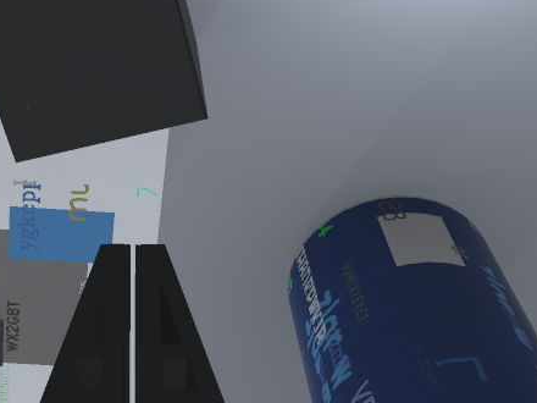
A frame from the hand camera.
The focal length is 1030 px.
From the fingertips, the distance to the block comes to 8 cm.
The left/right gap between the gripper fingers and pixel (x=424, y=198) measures 7 cm right.
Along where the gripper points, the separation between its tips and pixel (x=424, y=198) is 11 cm.
